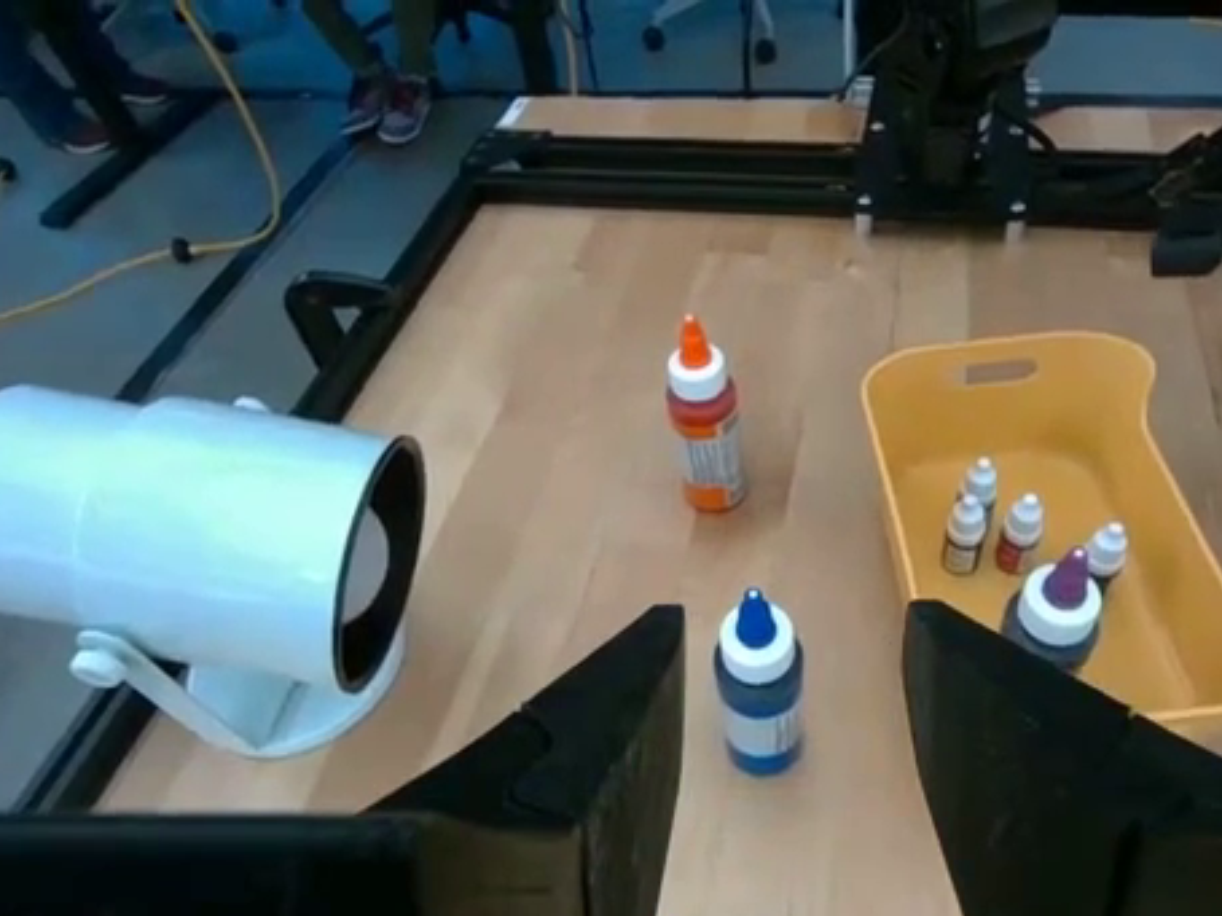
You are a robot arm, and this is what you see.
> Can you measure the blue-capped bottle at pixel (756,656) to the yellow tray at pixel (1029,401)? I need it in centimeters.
Best guess: 23.2 cm.
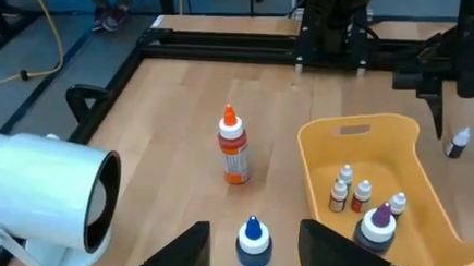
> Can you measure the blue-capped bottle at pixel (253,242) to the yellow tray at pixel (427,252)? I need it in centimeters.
Best guess: 21.1 cm.
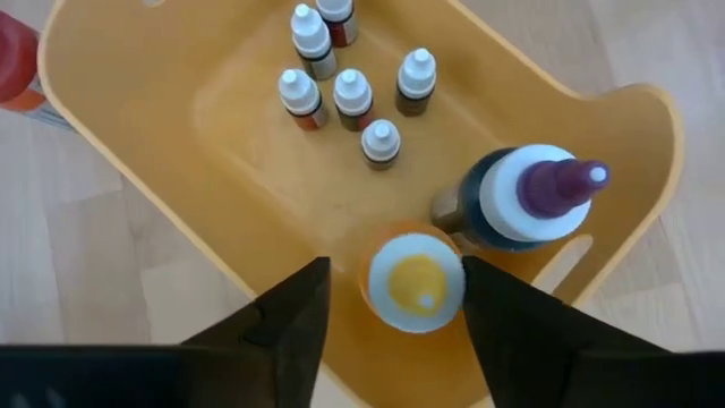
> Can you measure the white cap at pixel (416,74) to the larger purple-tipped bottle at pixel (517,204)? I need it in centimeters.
Best guess: 8.8 cm.
